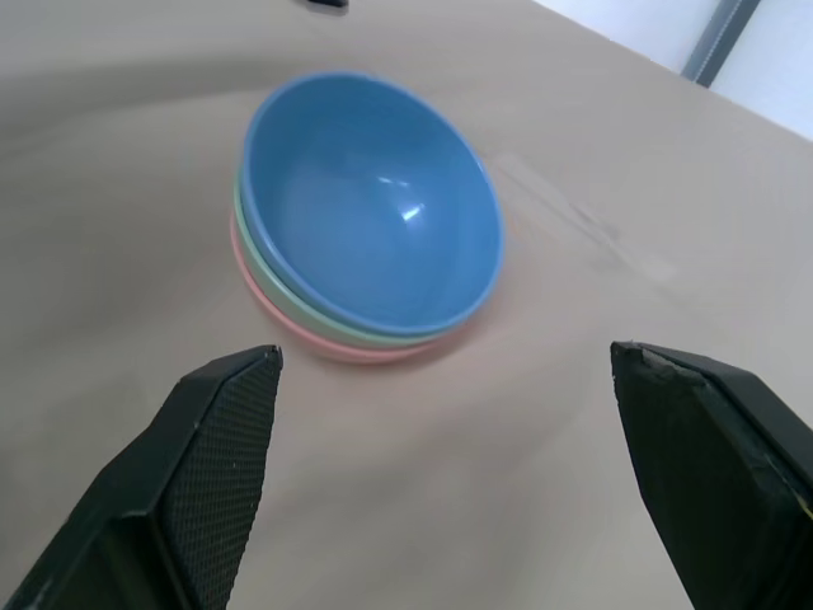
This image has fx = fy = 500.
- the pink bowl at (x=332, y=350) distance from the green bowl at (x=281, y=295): 4.1 cm
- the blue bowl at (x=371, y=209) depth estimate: 30.6 cm
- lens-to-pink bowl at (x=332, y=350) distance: 24.6 cm
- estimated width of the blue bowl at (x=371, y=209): 14.3 cm
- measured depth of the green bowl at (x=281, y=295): 22.1 cm
